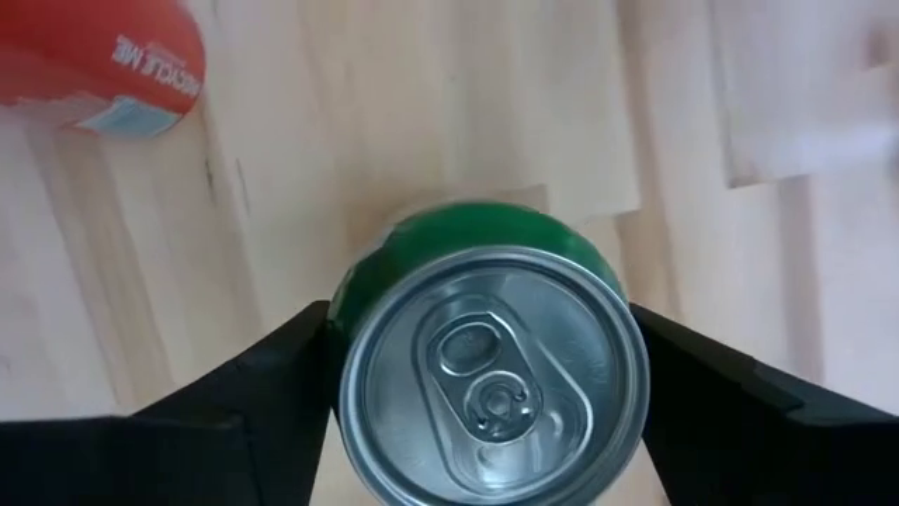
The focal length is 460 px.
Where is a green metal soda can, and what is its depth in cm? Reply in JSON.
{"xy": [495, 381], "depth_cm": 8.1}
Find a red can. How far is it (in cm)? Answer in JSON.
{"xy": [101, 56], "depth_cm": 12.1}
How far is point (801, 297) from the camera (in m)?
0.227
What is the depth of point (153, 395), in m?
0.199
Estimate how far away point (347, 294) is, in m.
0.088
